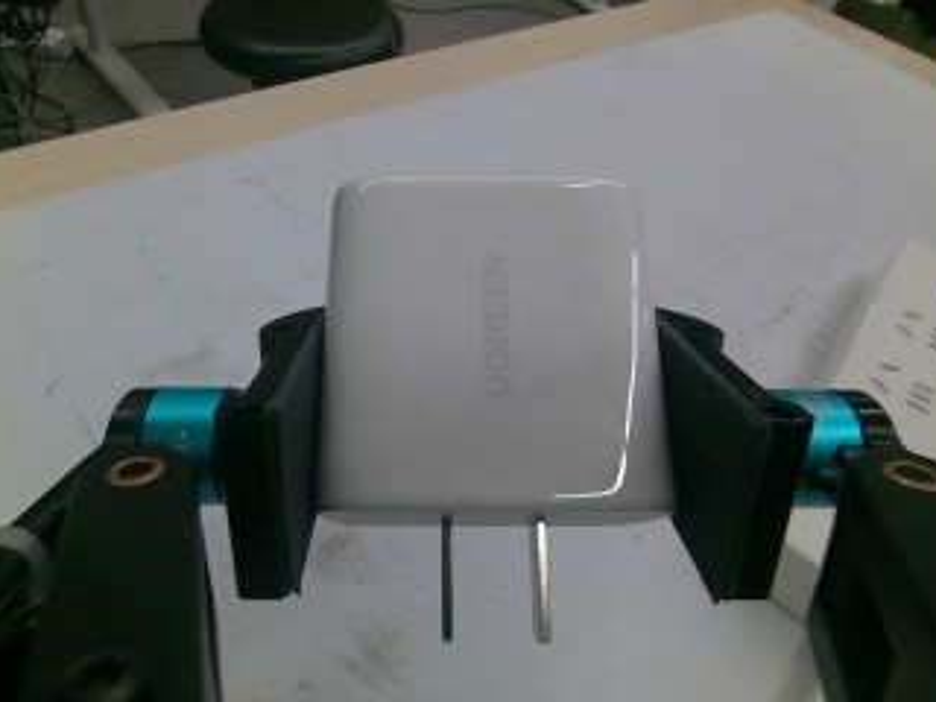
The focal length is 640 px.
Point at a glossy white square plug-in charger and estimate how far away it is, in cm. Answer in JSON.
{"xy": [492, 399], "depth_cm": 9.1}
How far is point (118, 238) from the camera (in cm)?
29.3
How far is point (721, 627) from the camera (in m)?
0.212
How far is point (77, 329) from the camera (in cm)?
25.9
